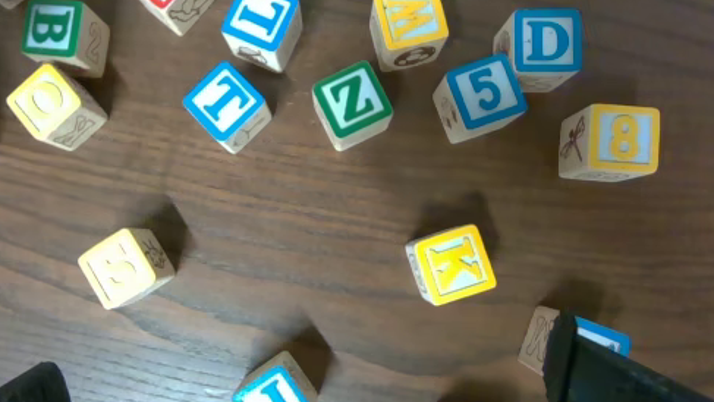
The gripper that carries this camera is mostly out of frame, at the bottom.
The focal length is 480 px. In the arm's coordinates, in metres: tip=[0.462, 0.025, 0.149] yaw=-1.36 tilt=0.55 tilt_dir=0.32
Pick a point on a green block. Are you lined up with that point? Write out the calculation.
Green block: at (54, 13)
Going straight down, the gripper lands at: (315, 317)
Error right in the picture ≈ -0.131 m
Error up in the picture ≈ 0.152 m
Picture right, in the arm's axes = (cos(yaw), sin(yaw)) = (cos(-1.36), sin(-1.36)) = (0.209, -0.978)
Picture up, in the arm's axes = (-sin(yaw), cos(yaw)) = (0.978, 0.209)
Move = error right × picture right + error up × picture up = -0.131 × (0.209, -0.978) + 0.152 × (0.978, 0.209) = (0.121, 0.160) m
Target = tip + move = (0.462, 0.025) + (0.121, 0.160) = (0.583, 0.185) m
Length of the move = √(0.121² + 0.160²) = 0.201 m
Lined up (within 0.02 m)? 0.201 ≥ 0.02, so no
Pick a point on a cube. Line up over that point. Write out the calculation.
Cube: at (276, 393)
Going straight down, the gripper lands at: (315, 317)
Error right in the picture ≈ -0.017 m
Error up in the picture ≈ -0.032 m
Picture right, in the arm's axes = (cos(yaw), sin(yaw)) = (cos(-1.36), sin(-1.36)) = (0.209, -0.978)
Picture up, in the arm's axes = (-sin(yaw), cos(yaw)) = (0.978, 0.209)
Move = error right × picture right + error up × picture up = -0.017 × (0.209, -0.978) + (-0.032) × (0.978, 0.209) = (-0.035, 0.010) m
Target = tip + move = (0.462, 0.025) + (-0.035, 0.010) = (0.427, 0.035) m
Length of the move = √((-0.035)² + 0.010²) = 0.036 m
Lined up before moving (within 0.02 m)? 0.036 ≥ 0.02, so no
